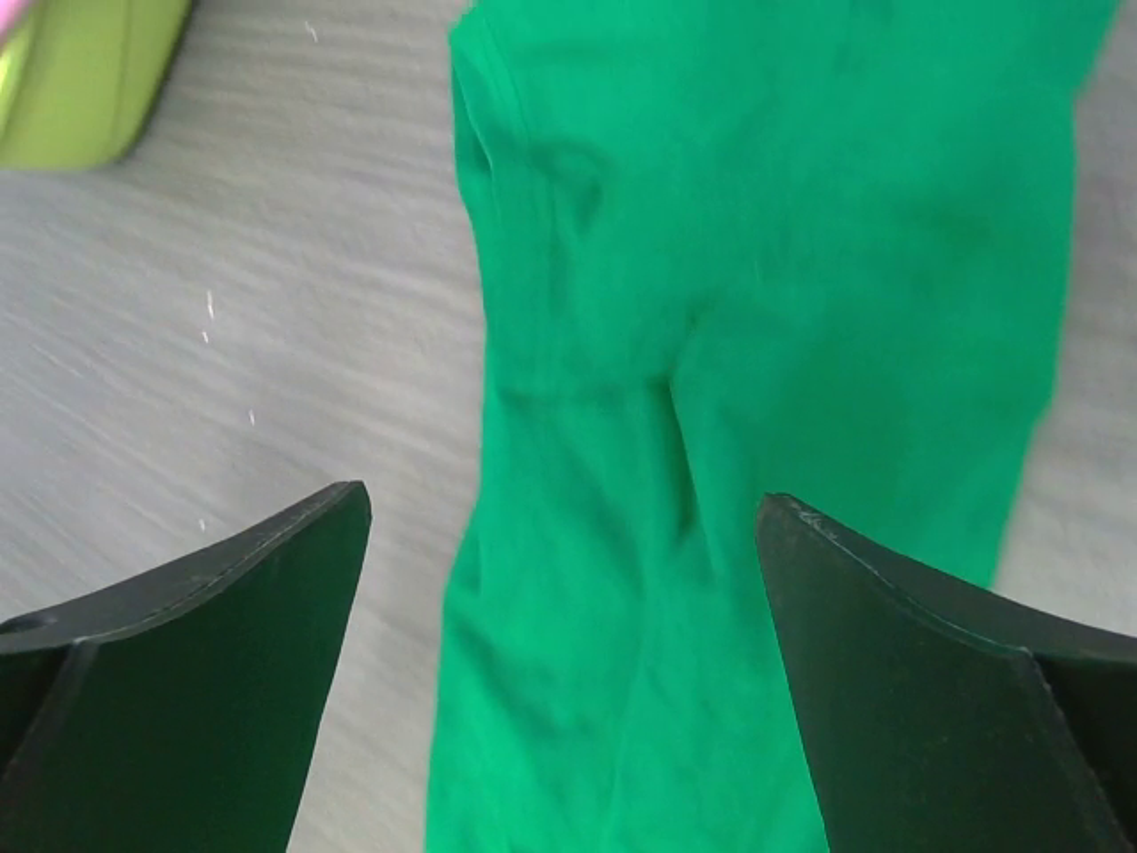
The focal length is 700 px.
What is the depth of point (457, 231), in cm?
28.9
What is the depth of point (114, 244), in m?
0.402
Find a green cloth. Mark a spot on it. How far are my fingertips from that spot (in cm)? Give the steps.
Where the fingertips would meet: pixel (558, 509), depth ≈ 14.9 cm
Green cloth: pixel (771, 223), depth ≈ 21.8 cm
Ahead = object depth − fingertip depth = 21.8 − 14.9 = 6.9 cm
Right of the fingertips ≈ 6.6 cm
Down from the fingertips ≈ -8.2 cm
Distance = √(ahead² + right² + down²) = √(6.9² + 6.6² + (-8.2)²) = 12.6 cm
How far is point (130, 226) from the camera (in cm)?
39.4
